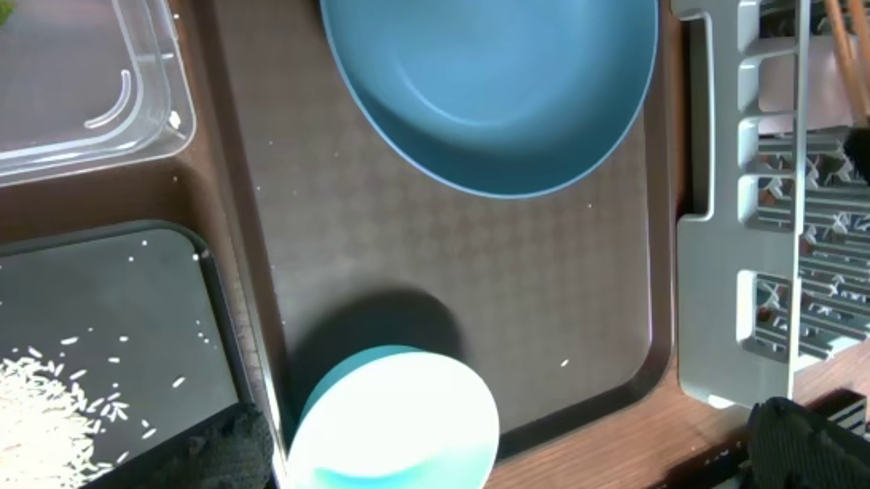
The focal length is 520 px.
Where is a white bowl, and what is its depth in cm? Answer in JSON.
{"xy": [392, 442], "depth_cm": 33.5}
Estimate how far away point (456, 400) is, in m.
0.326
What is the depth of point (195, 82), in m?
0.250
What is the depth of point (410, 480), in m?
0.337
